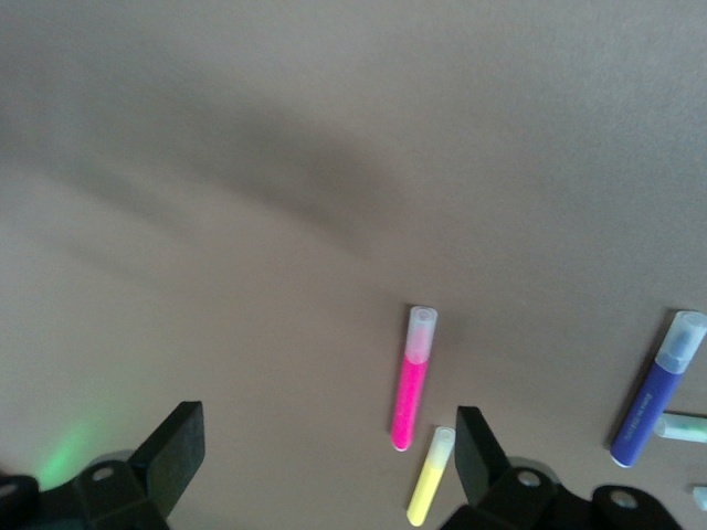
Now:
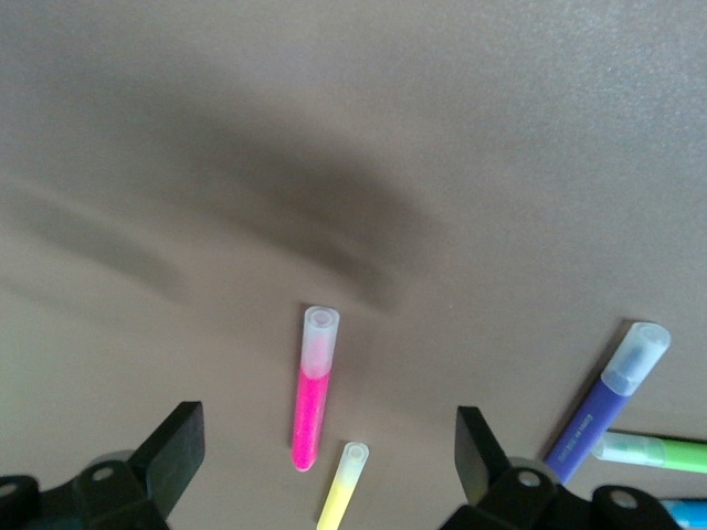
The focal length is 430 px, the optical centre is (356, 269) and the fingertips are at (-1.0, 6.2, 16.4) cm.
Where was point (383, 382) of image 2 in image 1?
[470, 368]
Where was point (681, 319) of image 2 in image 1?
out of view
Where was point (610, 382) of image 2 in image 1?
[663, 363]
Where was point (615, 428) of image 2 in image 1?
[672, 410]
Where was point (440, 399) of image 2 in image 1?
[517, 384]
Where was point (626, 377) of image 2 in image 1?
[677, 357]
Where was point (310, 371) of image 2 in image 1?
[414, 357]
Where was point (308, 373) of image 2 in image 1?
[411, 359]
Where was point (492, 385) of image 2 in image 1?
[561, 371]
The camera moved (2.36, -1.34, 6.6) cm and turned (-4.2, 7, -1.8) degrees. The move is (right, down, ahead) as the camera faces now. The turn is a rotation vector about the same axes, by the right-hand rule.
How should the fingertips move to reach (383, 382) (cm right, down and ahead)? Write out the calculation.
Same point in image 1: (470, 368)
Lens distortion: small
Corrected for the turn = (470, 368) rotated by (4.2, -7, 1.8) degrees = (412, 336)
Shift in y = 336 - 382 = -46 px
Pixels from centre = 336 - 269 = 67 px
Depth = (focal length * move down - pixels from centre * move ahead) / shift = (430 * (-1.34) - 67 * 6.6) / (-46) = (-576.2 - 442.2) / (-46) = -1018.4 / (-46) = 22.1 cm
Right of the camera = (x - centre x) * depth / focal length = (383 - 356) * 22.1 / 430 = 1.4 cm
Down from the camera = (y - centre y) * depth / focal length = (382 - 269) * 22.1 / 430 = 5.8 cm
Offset = (right, down, depth) - fingertips = (1.4, 5.8, 22.1) - (-1.0, 6.2, 16.4) = (2.4, -0.4, 5.7) cm
Would closing now pinch that exact spot? no
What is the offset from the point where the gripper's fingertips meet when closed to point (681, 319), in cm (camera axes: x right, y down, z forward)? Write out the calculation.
Same point in image 1: out of view, so can't triangulate
Estimated depth: about 18.5 cm
Right of the camera: about 14.2 cm
Down from the camera: about 2.2 cm
Offset = (right, down, depth) - fingertips = (14.2, 2.2, 18.5) - (-1.0, 6.2, 16.4) = (15.2, -4.0, 2.1) cm
Would closing now pinch that exact spot? no
